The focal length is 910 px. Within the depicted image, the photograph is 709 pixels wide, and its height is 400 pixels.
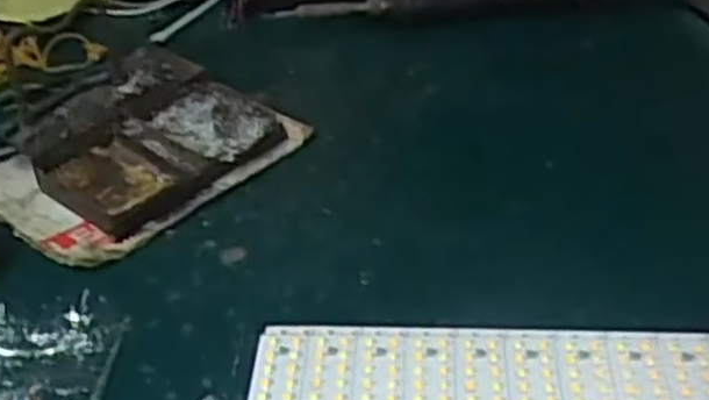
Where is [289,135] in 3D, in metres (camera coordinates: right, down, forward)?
(-0.034, -0.034, 0.475)

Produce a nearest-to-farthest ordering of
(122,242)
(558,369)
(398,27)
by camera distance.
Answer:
1. (558,369)
2. (122,242)
3. (398,27)

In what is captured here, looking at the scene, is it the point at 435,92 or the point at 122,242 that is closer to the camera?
the point at 122,242

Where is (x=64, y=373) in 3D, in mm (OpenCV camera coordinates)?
(-109, 65, 339)

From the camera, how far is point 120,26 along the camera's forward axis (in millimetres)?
582

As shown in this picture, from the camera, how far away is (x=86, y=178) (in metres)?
0.436

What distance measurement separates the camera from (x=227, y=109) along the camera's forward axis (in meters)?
0.458

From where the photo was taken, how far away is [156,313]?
372mm

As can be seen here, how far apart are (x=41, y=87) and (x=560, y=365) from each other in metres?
0.349

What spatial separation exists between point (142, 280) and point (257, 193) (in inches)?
3.04

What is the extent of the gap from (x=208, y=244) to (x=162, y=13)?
0.243 meters

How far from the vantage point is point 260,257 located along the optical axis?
401 mm

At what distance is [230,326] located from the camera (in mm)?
368

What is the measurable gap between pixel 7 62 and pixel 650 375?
1.339 ft

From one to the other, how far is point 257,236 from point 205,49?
0.199 metres

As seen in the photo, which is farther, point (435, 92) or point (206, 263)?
point (435, 92)

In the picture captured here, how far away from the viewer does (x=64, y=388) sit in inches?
13.00

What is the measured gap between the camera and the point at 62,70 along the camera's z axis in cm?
53.3

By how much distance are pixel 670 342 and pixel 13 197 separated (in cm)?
30.2

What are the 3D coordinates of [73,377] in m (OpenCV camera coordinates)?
(-0.105, 0.066, 0.336)

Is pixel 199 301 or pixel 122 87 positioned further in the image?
pixel 122 87

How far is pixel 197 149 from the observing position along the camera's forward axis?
45.1cm

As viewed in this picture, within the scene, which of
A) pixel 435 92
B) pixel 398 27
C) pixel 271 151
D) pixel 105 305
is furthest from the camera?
pixel 398 27
